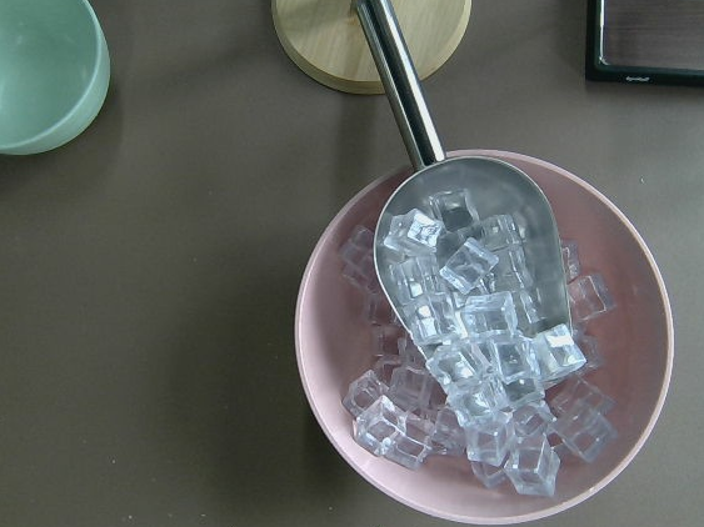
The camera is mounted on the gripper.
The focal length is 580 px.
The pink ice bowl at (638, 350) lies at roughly 32.3 cm from the camera.
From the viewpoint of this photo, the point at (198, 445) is 39.7 cm away.
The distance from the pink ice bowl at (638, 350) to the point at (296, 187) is 24.7 cm.
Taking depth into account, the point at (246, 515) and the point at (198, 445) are 5.8 cm apart.
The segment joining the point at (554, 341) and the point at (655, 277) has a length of 6.3 cm.
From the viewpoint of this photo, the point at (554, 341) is 30.6 cm away.
